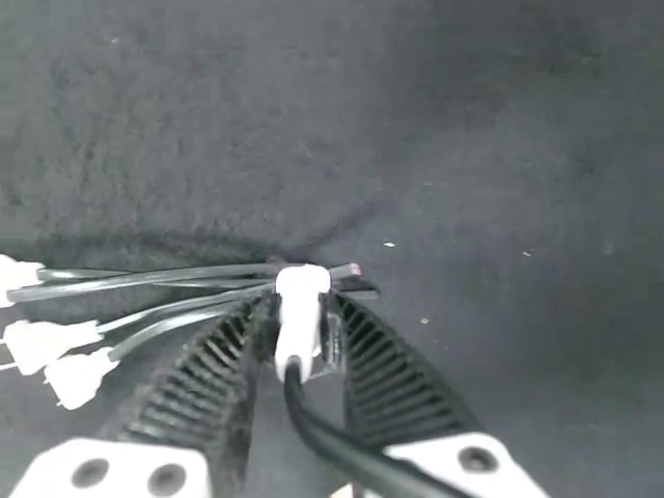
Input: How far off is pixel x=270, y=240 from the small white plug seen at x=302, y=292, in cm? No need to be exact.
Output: Approximately 7 centimeters.
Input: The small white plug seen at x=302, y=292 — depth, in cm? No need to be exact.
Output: Approximately 13 centimeters.
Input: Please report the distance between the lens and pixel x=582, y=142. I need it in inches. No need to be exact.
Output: Approximately 7 inches.
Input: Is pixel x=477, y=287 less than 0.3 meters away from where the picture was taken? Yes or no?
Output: Yes.
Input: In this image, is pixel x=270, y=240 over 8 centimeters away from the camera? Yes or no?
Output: Yes.
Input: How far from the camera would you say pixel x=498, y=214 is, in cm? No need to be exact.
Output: Approximately 19 centimeters.
